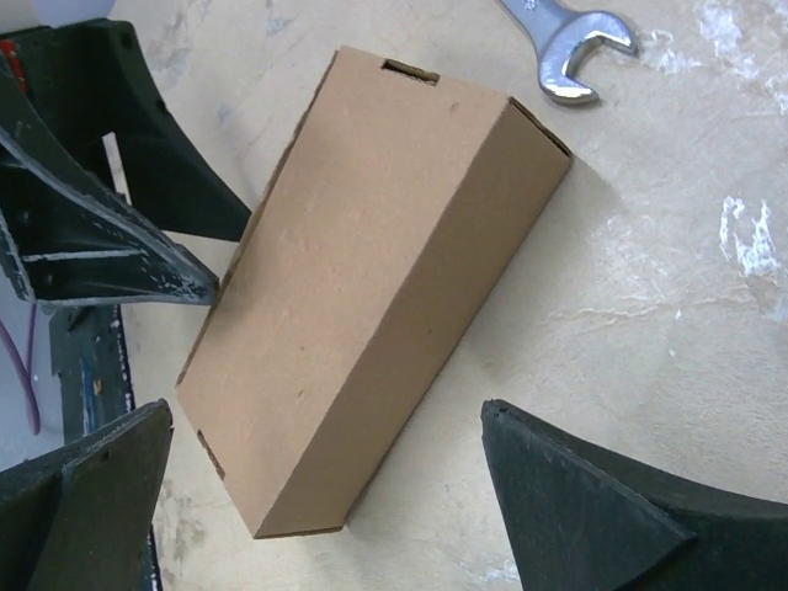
Q: Where along the depth axis is the plain brown corrugated cardboard box at pixel (422, 166), counting from the camera? Round it.
A: 7 in
Q: Before the grasp: does the plain brown corrugated cardboard box at pixel (422, 166) fit within a 7.5 in grip aperture?
A: yep
Q: Sanity check: how long is the plain brown corrugated cardboard box at pixel (422, 166) really? Round it.
A: 7 in
